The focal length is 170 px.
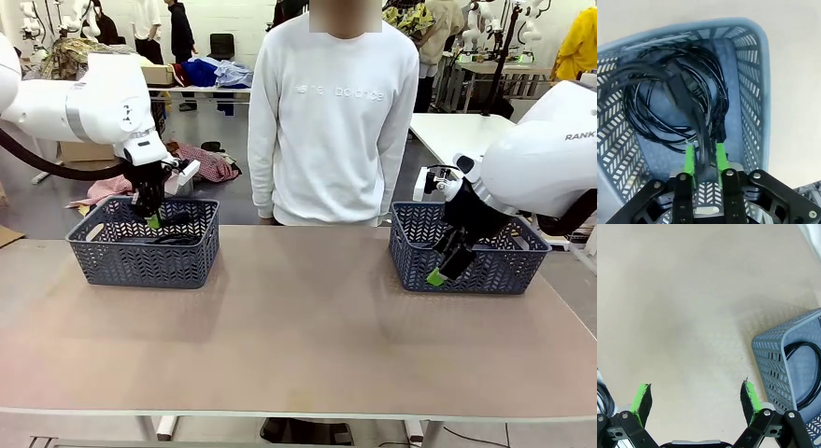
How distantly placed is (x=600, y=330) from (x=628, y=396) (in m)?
0.144

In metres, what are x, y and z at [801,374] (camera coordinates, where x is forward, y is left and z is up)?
(0.356, -0.224, -0.090)

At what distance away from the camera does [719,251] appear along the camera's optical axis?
1.061 feet

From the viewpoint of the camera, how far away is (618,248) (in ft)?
0.946

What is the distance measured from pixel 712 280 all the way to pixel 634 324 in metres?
0.174

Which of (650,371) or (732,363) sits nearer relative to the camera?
(650,371)

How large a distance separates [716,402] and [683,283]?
9.69 inches

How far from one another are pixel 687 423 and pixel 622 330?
0.760ft

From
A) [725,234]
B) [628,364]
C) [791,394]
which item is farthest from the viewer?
[725,234]

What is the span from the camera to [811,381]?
0.363 m

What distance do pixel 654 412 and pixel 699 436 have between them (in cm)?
11.2

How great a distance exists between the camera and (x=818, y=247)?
0.346 meters

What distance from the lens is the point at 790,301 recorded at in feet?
1.154

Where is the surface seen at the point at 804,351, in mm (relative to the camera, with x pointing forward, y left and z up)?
(357, -229, -35)

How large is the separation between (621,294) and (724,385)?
0.273 metres

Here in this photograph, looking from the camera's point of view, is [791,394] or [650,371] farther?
[650,371]

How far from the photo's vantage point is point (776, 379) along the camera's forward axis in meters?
0.261

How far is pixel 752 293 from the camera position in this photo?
1.101 ft

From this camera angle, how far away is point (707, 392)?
0.323m

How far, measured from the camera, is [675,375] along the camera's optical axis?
12.30 inches

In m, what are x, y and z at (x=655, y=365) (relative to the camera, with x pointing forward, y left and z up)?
(0.306, 0.101, -0.056)

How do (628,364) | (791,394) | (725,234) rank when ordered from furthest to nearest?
(725,234) > (628,364) > (791,394)
